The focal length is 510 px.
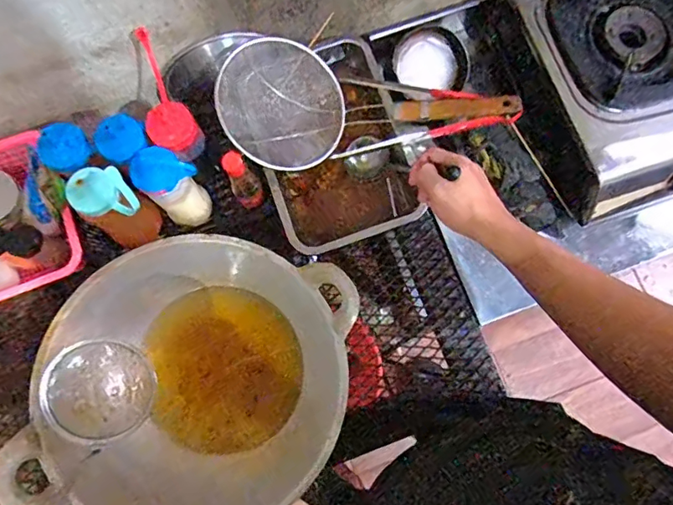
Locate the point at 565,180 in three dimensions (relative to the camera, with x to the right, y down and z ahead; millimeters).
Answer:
(334, -106, 737)

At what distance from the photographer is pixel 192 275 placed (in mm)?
728

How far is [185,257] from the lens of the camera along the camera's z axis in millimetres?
712

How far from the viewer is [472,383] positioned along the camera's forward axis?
727 mm

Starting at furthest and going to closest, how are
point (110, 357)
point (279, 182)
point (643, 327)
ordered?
point (279, 182) → point (110, 357) → point (643, 327)

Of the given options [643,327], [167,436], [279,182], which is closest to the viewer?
[643,327]

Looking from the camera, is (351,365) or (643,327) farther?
(351,365)

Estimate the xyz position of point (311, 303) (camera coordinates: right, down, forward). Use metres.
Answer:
(-0.034, 0.069, 0.689)

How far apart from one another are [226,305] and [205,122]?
0.310 m

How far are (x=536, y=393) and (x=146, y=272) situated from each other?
109.9 cm

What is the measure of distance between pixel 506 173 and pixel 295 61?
355mm

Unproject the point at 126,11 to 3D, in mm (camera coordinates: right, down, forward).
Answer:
(-262, -302, 632)

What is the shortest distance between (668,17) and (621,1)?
0.067 meters

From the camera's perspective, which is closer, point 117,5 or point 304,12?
point 117,5

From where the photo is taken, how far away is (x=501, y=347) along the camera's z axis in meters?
1.461

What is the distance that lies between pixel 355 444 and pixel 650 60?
0.675 m

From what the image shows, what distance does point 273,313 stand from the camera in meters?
0.752

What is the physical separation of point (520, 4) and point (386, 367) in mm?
554

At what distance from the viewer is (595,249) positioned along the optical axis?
30.04 inches

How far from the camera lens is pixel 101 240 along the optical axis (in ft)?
2.468

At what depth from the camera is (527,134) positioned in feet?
2.531

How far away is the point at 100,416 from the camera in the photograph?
55.5 centimetres

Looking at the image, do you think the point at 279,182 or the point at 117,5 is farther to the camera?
the point at 279,182
